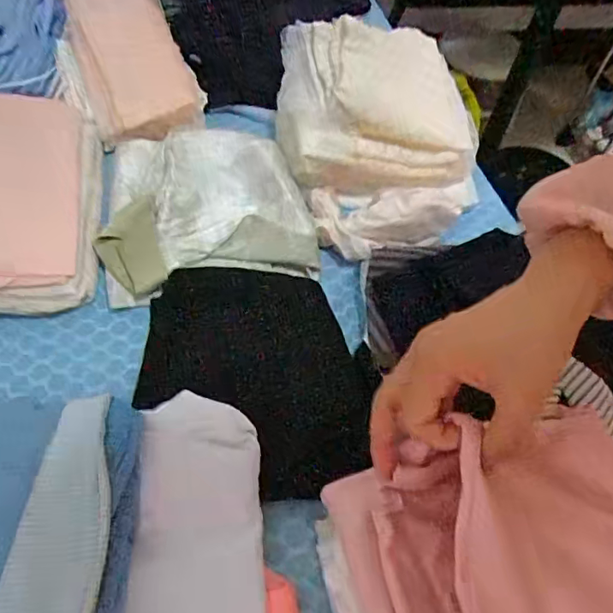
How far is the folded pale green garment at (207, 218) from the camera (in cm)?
56.7
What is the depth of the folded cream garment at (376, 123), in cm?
59.1
